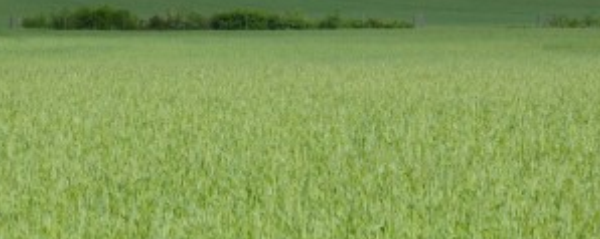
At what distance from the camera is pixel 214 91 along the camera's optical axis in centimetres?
2436

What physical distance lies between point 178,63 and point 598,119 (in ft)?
71.9

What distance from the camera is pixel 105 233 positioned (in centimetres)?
860

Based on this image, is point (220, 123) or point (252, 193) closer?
point (252, 193)

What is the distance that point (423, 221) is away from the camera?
9203mm

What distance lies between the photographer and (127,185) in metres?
11.2

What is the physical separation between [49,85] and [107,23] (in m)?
53.7

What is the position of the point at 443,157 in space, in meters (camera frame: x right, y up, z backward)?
(1.37, -0.36, -13.45)

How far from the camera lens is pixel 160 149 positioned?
14191 mm

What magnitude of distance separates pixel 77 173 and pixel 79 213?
2.55 meters

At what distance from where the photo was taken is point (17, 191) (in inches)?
427

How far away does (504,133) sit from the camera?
53.2 ft

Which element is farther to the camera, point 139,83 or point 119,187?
point 139,83

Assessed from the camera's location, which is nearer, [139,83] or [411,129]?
[411,129]

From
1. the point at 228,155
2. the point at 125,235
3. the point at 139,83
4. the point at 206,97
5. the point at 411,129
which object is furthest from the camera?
the point at 139,83

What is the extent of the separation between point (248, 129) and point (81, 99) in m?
6.31

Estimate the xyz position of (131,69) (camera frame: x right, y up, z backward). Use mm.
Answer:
(-4066, 1218, -34252)

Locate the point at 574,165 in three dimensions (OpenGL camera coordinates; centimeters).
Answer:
(254, -43, -1308)

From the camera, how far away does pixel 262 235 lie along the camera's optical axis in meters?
8.44

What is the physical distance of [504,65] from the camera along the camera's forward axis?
36846 millimetres

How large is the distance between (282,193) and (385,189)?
0.91 meters

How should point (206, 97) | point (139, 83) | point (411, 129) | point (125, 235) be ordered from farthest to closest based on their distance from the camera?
point (139, 83) > point (206, 97) > point (411, 129) > point (125, 235)

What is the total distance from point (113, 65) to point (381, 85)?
12.5 m
